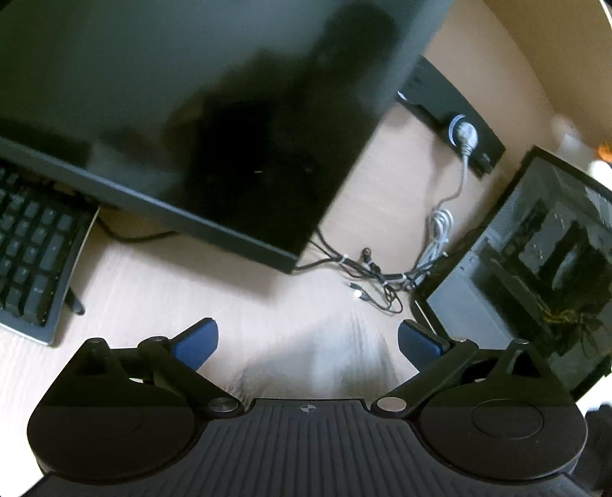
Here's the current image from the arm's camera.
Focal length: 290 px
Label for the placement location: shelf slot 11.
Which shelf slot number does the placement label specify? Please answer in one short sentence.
The label specifies shelf slot 11.
Pick the farther one: the spot at 437,93 or the large black monitor at 191,115.
The spot at 437,93.
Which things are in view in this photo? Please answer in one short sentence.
A monitor, a keyboard, several cables, a white plug, a dark case with a see-through panel and a black gripper with blue tips are in view.
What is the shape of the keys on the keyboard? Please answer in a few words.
Roughly rectangular.
what is distance of the spot at pixel 91,166 to the camera
15.8 cm.
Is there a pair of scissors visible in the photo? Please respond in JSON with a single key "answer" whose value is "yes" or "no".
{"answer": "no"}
